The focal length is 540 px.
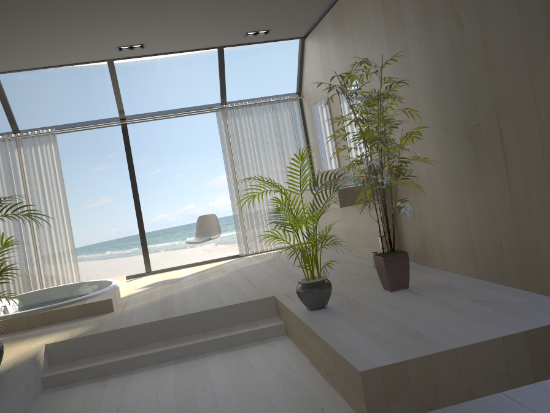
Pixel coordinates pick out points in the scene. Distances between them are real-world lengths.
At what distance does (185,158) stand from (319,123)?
36.4 feet

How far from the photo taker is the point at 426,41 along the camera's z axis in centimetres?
405

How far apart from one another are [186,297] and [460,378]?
10.1 ft

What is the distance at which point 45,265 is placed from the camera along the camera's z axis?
6957 millimetres

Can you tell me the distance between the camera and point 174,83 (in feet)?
57.1

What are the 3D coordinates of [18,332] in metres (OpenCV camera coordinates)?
(-2.29, 1.12, 4.91)

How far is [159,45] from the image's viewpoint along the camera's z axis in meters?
6.32

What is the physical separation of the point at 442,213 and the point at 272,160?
3.59 metres

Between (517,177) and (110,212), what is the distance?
15.2 m

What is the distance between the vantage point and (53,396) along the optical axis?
3811 millimetres

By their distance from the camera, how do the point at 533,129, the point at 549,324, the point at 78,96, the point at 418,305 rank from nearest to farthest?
the point at 549,324 < the point at 533,129 < the point at 418,305 < the point at 78,96

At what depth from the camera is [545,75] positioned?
2.92 m

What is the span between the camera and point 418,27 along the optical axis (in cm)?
413

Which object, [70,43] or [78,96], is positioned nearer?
[70,43]

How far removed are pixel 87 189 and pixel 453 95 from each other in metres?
14.7

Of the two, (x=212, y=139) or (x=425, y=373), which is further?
(x=212, y=139)

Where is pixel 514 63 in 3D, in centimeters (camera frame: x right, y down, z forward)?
(140, -83, 314)

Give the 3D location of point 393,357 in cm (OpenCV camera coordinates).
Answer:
(58, 73, 268)

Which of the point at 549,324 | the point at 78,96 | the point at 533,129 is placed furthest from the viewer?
the point at 78,96

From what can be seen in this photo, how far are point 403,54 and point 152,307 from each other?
3134mm

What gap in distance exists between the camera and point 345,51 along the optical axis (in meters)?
5.70

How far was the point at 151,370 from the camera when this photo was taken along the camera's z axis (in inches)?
159

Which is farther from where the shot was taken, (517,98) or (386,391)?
(517,98)
